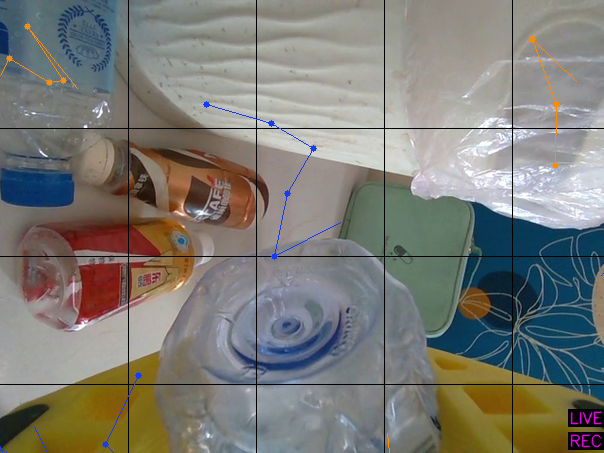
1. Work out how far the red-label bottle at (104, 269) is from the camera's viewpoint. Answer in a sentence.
I'd estimate 0.211 m.
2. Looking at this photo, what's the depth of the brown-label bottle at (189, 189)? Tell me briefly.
Close to 0.271 m.
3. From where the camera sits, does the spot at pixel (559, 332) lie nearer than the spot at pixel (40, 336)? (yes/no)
No
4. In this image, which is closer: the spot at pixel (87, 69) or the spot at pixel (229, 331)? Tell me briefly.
Going with the spot at pixel (229, 331).
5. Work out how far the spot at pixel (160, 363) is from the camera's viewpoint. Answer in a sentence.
I'd estimate 0.075 m.
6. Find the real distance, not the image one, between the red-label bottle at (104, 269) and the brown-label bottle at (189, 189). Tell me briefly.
Straight line: 0.085 m.
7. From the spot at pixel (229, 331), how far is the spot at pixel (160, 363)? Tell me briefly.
Just about 0.015 m.
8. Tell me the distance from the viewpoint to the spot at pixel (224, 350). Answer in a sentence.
That's 0.073 m.
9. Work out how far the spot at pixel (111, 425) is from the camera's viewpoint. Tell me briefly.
Close to 0.060 m.
